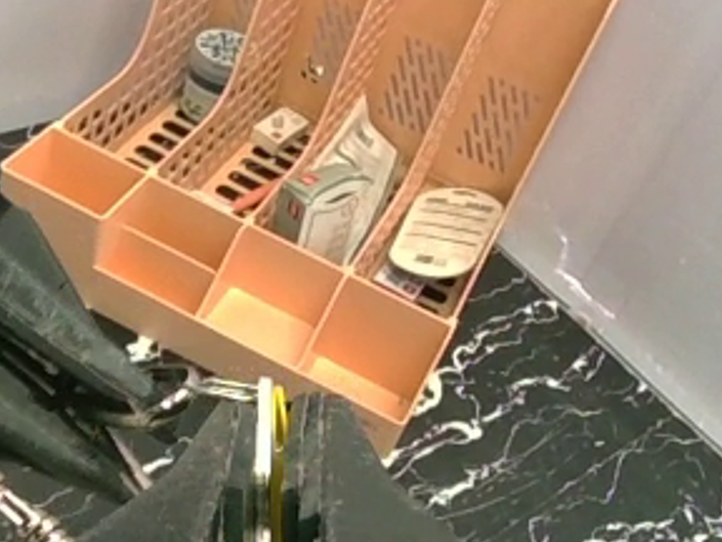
Please report the distance between the lens and the point at <655, 460>.
=> Its depth is about 768 mm.
The point at <412, 76> to the point at <655, 460>, how far?
=> Just about 380 mm.
Is the point at <387, 307> or is the point at <244, 86> the farther one from the camera?
=> The point at <244, 86>, I'd say.
Based on this photo, what's the distance between the point at <244, 86> and the point at <407, 410>?
=> approx 310 mm
